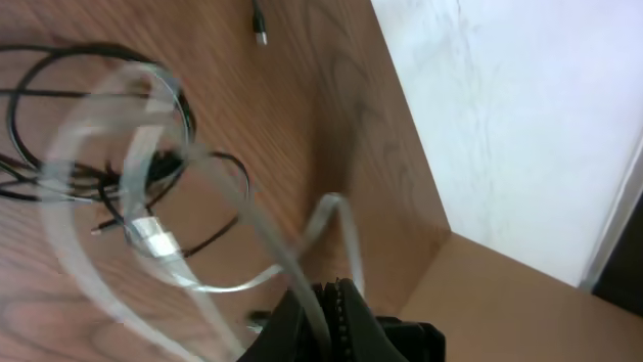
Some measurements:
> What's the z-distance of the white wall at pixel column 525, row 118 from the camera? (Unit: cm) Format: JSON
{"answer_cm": 50.1}
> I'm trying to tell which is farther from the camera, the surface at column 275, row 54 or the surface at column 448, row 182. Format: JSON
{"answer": "surface at column 448, row 182"}
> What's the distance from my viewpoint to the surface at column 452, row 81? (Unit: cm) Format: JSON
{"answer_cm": 53.6}
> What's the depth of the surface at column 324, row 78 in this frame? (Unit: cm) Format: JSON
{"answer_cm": 49.1}
